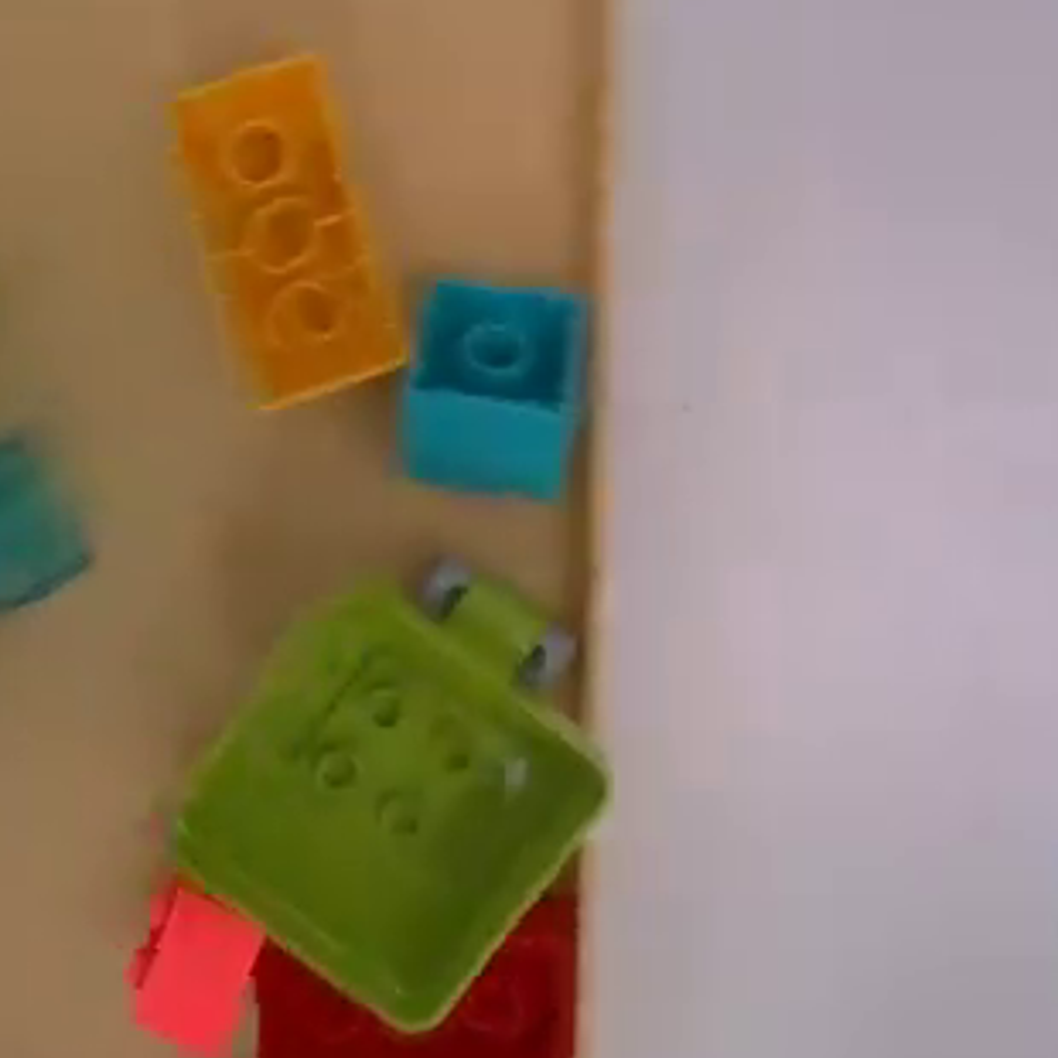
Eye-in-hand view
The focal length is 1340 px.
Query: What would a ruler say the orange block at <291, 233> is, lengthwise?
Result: I'd put the orange block at <291, 233> at 6.6 cm.
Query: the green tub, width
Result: I'd say 6.6 cm.
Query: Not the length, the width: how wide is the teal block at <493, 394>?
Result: The teal block at <493, 394>: about 3.4 cm.
